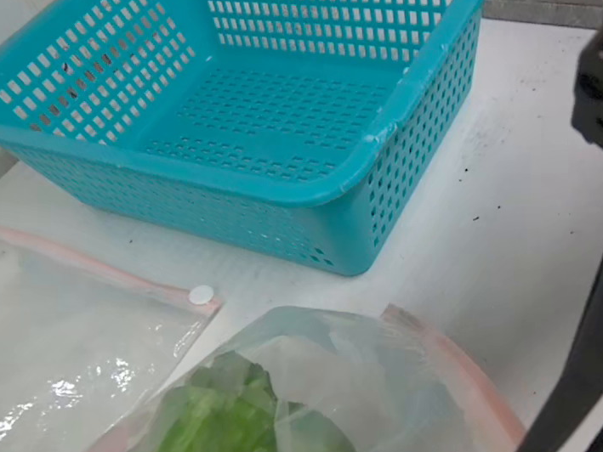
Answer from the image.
| the surface at (328, 28) behind the surface at (326, 264) (depth) | 0.158m. |
| the surface at (150, 279) camera distance | 0.455m. |
| direct distance the surface at (326, 264)–the surface at (328, 28) | 0.240m. |
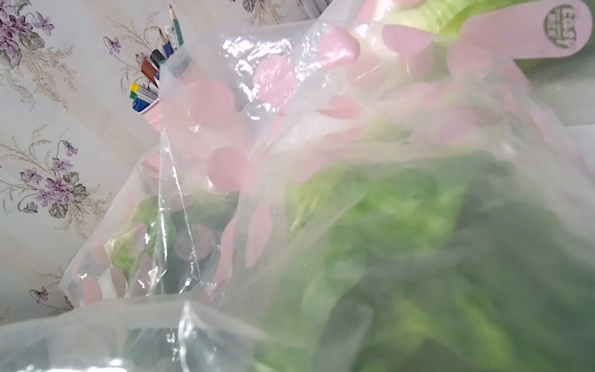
| the surface at (65, 199) camera distance | 0.536m. |
| direct distance the surface at (68, 90)–the surface at (42, 127) | 0.061m. |
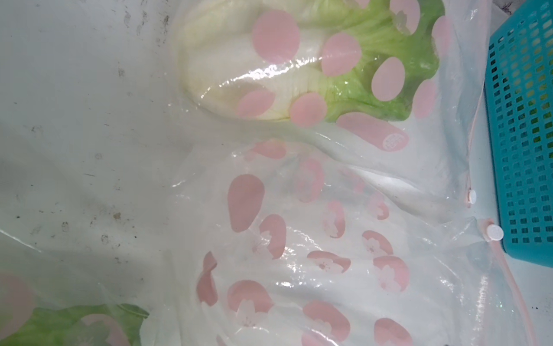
| the surface at (170, 315) camera distance | 0.193m. |
| direct distance the surface at (73, 64)–the surface at (164, 130) | 0.065m. |
